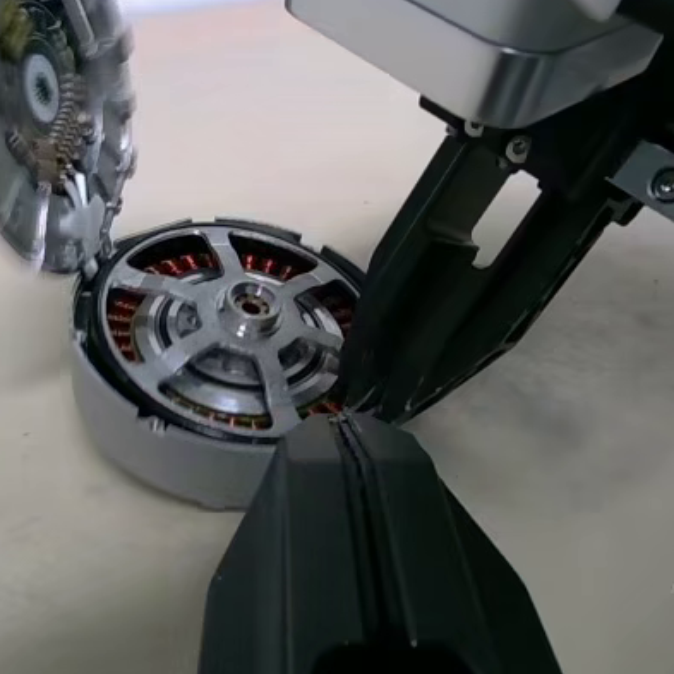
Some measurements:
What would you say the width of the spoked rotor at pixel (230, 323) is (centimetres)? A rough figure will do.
Around 7 centimetres, I'd say.
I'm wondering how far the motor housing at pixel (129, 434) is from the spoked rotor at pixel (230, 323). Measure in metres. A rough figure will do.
That's roughly 0.04 metres.
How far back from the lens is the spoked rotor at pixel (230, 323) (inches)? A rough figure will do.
About 7 inches from the camera.
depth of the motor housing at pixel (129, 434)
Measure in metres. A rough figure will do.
It's roughly 0.16 metres from the lens.
